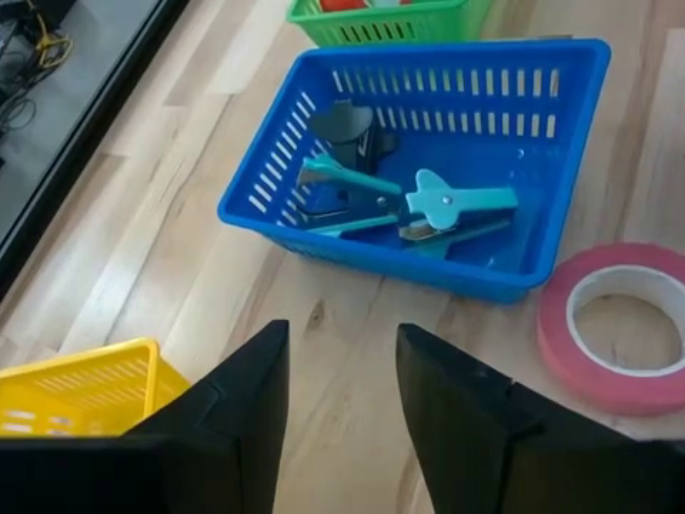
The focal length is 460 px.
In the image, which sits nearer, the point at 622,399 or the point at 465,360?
the point at 465,360

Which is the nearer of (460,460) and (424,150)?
(460,460)

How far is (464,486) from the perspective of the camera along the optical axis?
7.3 centimetres

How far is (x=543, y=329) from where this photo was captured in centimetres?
19.0

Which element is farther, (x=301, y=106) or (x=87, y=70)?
(x=87, y=70)

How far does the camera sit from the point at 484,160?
259 mm

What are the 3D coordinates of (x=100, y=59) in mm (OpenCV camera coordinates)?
(-1393, -1140, 2539)

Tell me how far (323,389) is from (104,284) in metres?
0.192

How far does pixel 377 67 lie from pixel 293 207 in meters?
0.089

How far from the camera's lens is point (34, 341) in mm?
320

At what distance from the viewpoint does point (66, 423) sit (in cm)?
25.8

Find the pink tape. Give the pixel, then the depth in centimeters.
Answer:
(624,327), 20.2 centimeters

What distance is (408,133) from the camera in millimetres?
282

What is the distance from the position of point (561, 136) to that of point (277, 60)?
0.755ft

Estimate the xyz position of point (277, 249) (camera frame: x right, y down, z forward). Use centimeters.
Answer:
(-4.1, -0.5, 28.3)

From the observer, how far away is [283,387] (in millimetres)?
92

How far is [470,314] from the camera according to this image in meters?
0.226

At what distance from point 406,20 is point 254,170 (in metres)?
0.123
